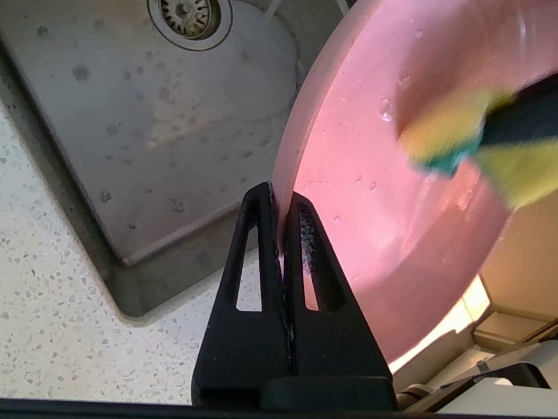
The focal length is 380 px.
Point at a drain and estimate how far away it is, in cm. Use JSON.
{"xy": [190, 21], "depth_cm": 51.8}
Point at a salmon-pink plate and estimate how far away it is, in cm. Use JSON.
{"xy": [412, 222], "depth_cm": 20.0}
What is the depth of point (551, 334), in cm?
42.1
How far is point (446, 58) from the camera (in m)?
0.158
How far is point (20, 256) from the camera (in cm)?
23.9
